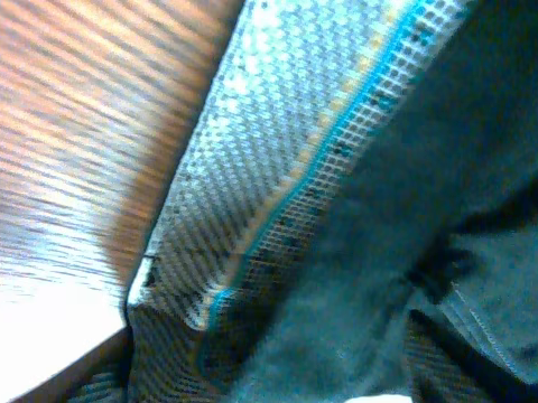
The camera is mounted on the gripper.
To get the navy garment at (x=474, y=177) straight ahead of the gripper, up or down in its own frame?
up
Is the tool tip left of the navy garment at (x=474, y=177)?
yes
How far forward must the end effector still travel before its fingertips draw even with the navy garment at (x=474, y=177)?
0.7 centimetres
